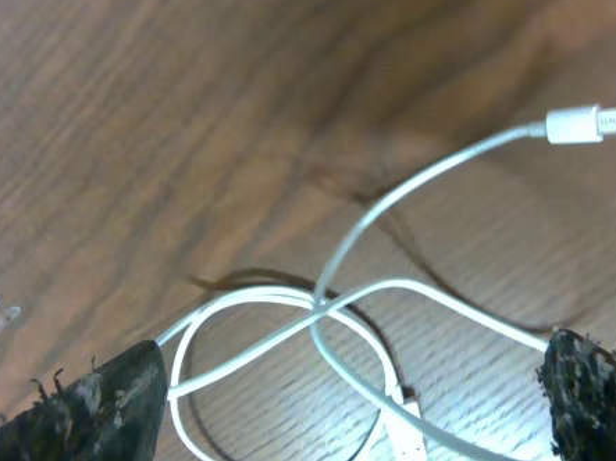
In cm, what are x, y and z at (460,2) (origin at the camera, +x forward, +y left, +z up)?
(16.0, -5.7, 8.5)

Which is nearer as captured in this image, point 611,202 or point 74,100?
point 611,202

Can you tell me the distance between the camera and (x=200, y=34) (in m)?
0.19

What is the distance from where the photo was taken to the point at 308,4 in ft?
0.57

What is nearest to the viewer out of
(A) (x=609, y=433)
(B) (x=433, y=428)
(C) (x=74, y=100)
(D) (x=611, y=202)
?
(A) (x=609, y=433)

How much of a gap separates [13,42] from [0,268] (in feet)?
0.34

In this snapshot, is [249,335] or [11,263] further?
[11,263]

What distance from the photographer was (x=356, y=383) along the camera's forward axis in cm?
18.5

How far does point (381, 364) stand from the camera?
0.599ft

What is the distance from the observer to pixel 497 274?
0.550 ft

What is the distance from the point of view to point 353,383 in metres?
0.19

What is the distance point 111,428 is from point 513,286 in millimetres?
144

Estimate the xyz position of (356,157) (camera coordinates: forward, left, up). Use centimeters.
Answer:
(17.6, -1.9, 2.9)

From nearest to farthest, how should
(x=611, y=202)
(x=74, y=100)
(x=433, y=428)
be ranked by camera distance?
(x=611, y=202), (x=433, y=428), (x=74, y=100)

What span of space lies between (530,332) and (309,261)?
90mm

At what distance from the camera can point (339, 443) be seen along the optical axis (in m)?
0.19

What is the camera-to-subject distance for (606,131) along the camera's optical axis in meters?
0.15

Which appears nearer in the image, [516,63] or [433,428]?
[516,63]

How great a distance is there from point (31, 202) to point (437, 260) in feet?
0.60

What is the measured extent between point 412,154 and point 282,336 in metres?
0.09

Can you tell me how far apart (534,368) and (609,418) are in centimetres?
11.3

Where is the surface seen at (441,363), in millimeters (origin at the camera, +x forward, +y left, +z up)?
(176, -53, -53)

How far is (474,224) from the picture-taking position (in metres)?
0.17
